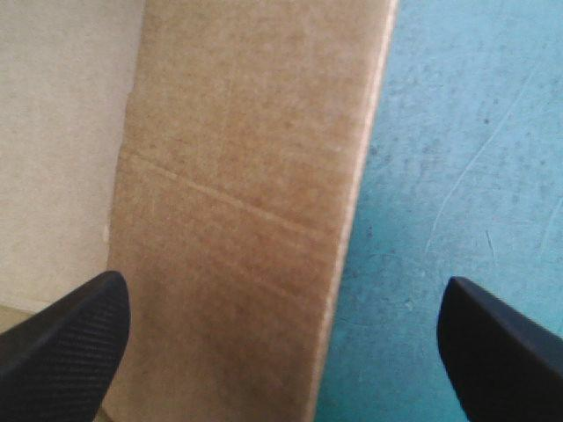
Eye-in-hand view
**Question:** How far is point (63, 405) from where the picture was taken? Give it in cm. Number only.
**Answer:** 9.0

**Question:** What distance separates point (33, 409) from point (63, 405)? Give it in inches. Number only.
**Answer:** 0.5

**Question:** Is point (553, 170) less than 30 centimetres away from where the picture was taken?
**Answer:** Yes.

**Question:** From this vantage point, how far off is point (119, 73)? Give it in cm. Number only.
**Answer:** 21.4

